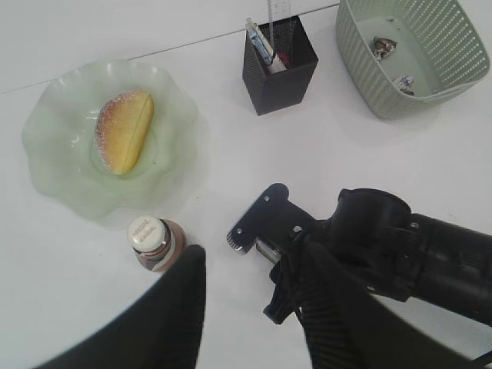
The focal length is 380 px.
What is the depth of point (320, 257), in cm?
10.8
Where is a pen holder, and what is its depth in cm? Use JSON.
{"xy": [274, 91], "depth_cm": 50.3}
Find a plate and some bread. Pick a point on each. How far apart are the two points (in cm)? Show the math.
Plate: pixel (69, 173), depth ≈ 49.4 cm
Bread: pixel (125, 117), depth ≈ 48.3 cm
Offset across the image ≈ 10.4 cm
Depth offset = 49.4 − 48.3 = 1.1 cm
Distance = √(offset across the image² + depth offset²) = √(10.4² + 1.1²) = 10.5 cm
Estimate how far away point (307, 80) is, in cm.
50.5
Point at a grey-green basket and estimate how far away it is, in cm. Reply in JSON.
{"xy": [440, 50], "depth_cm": 58.0}
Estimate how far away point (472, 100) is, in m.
0.592
